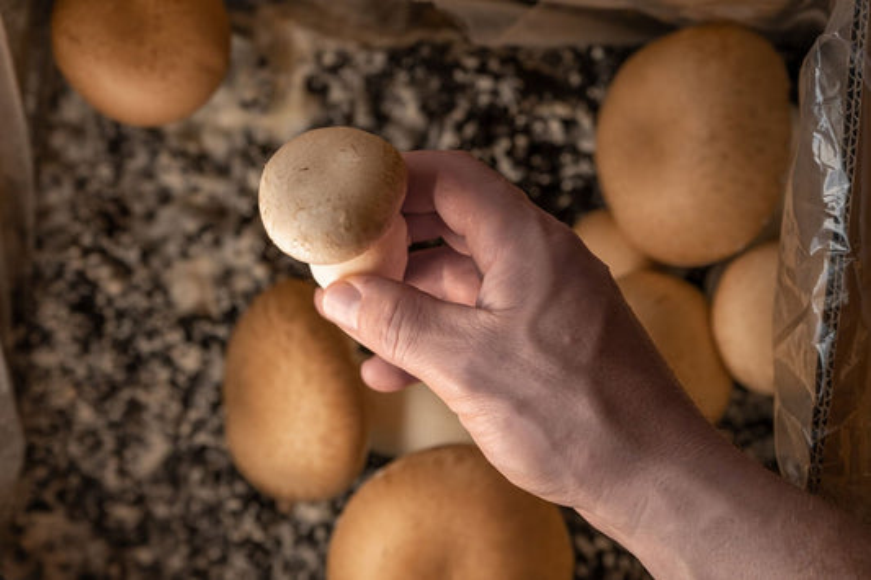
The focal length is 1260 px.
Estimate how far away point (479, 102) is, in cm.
58.6
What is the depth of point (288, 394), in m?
0.517
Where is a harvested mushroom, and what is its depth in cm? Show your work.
Pixel: (695, 142)
Opposite edges: (669, 263), (723, 25)
Span in the image = √((723 - 669)² + (263 - 25)²) = 244 px
Physical span ≈ 10.0 cm
Distance = focal length × physical span / span in the image = 1260 × 10.0 / 244 = 51.6 cm
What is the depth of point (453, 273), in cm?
48.4
